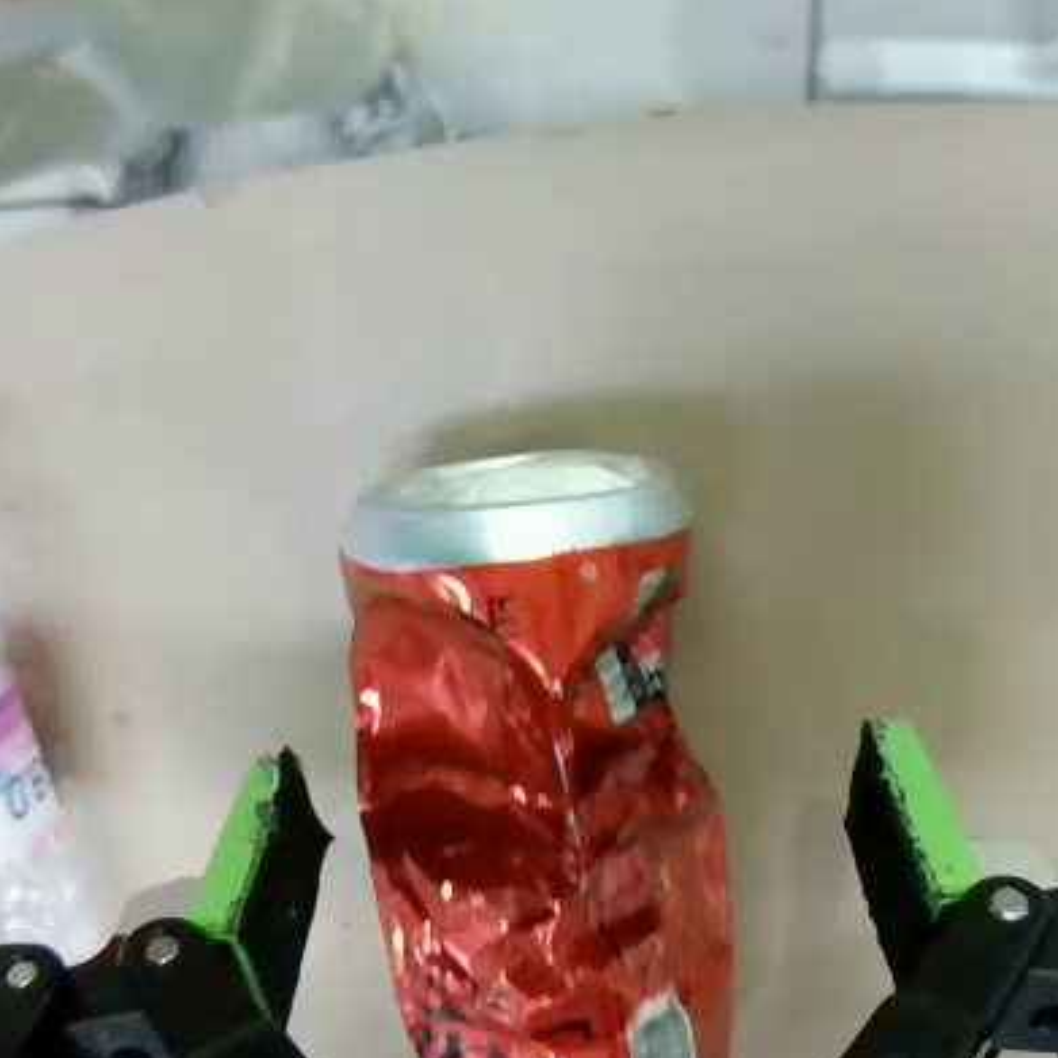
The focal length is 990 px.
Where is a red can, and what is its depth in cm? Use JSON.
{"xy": [529, 759], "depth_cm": 12.8}
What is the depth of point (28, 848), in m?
0.160
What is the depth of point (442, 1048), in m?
0.139
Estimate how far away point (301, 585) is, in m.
0.171
